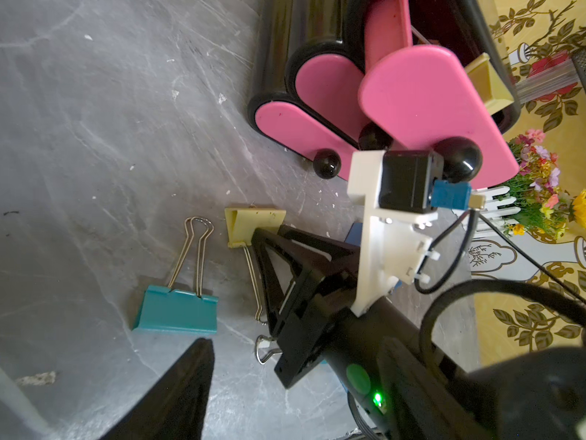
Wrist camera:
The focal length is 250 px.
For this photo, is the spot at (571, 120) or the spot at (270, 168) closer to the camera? The spot at (270, 168) is in front.
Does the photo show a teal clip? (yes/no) yes
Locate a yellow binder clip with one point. (487, 83)
